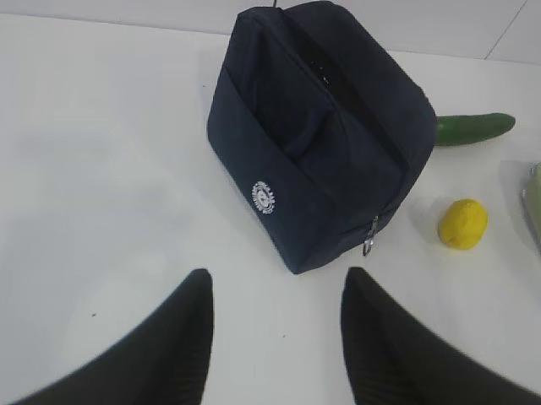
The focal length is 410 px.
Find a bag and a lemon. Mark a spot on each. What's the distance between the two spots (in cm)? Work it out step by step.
Bag: pixel (322, 130), depth ≈ 34.1 cm
Lemon: pixel (462, 225), depth ≈ 48.1 cm
Gap across the image ≈ 20.0 cm
Depth gap = 48.1 - 34.1 = 14.0 cm
Straight-line distance = √(gap across the image² + depth gap²) = √(20.0² + 14.0²) = 24.4 cm
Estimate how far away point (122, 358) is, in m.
0.075
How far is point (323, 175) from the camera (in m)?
0.353
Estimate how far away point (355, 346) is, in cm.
10.4
